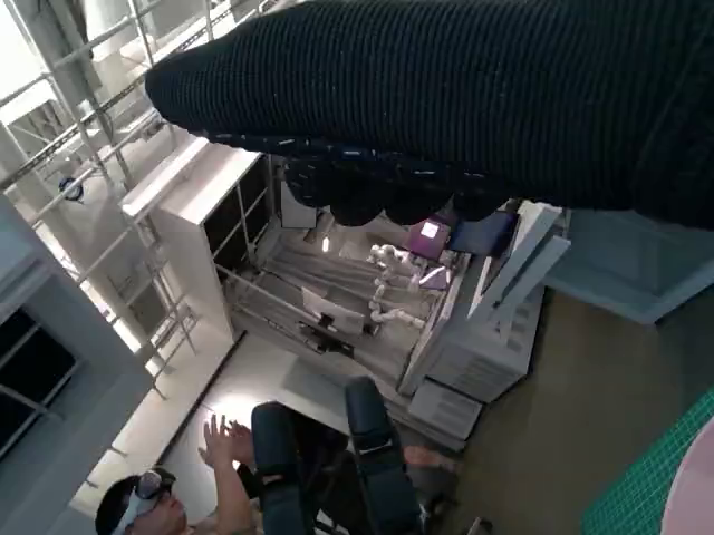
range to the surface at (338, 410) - 414 cm.
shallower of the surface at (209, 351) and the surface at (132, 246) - The surface at (132, 246).
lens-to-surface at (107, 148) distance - 252 cm.
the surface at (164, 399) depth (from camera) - 406 cm.
